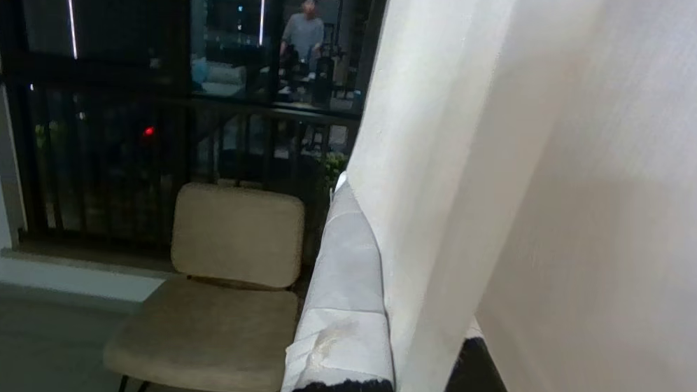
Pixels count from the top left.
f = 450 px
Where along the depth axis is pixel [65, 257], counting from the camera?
about 6.5 ft
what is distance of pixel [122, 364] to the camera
about 4.4 ft
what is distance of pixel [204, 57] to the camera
about 5.7 ft
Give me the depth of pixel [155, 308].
about 5.1 ft
